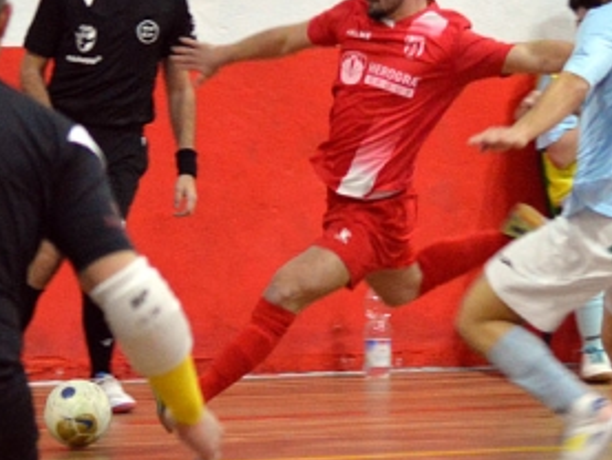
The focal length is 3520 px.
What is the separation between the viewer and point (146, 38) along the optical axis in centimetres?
1448

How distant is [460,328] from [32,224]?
528 cm

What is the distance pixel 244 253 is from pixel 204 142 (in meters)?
0.59

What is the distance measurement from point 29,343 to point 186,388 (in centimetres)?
1053

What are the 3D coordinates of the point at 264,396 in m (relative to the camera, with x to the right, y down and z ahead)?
(-0.19, 0.76, 16.07)

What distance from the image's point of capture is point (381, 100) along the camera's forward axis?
1306cm

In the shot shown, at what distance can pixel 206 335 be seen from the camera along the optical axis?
1707cm

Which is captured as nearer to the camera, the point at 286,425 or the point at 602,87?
the point at 602,87

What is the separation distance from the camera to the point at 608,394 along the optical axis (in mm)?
16594

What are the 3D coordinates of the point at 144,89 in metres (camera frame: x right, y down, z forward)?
(-0.67, -0.58, 14.59)

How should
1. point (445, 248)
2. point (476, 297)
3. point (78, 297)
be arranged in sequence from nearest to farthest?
point (476, 297)
point (445, 248)
point (78, 297)

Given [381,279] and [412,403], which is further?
[412,403]

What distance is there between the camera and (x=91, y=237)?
5965 millimetres

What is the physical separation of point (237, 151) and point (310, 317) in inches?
37.5

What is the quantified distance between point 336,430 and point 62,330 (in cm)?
273

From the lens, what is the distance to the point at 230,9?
672 inches

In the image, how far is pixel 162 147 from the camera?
55.2 feet

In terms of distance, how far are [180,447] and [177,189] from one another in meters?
1.47

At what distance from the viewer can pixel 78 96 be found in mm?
14455

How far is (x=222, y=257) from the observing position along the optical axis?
17.1 metres

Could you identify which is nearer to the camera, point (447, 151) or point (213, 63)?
point (213, 63)

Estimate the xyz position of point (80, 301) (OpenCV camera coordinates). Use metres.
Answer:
(-1.05, 0.33, 16.40)

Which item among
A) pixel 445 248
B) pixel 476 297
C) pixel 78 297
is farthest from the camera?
pixel 78 297
